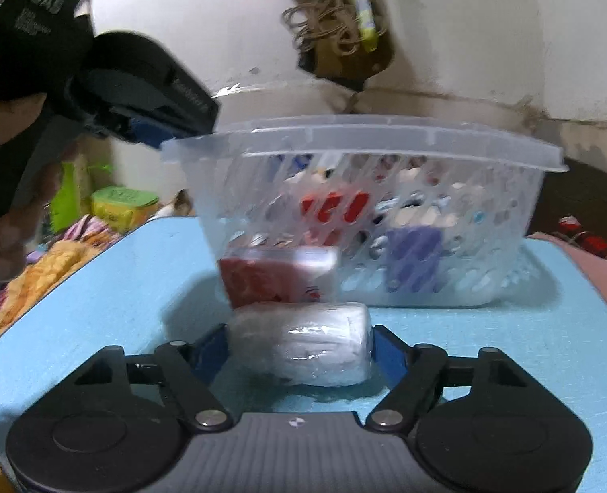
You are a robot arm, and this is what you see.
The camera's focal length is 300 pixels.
### The tabletop seen at column 103, row 295 from the wrapped roll seen at column 304, row 343, distance? Answer in inches. Round it. Format: JSON
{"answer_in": 9}

### How far would I have to move to get from pixel column 210, row 24 to pixel column 257, row 405 in a straight line? Answer in inches. Round it. Format: JSON
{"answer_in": 46}

### Pixel column 210, row 24 is how far from the camera? Answer in inches. Round it. Format: JSON
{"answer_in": 32}

### distance camera the tabletop seen at column 103, row 295
Answer in inches. Round it. Format: JSON
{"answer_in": 9}

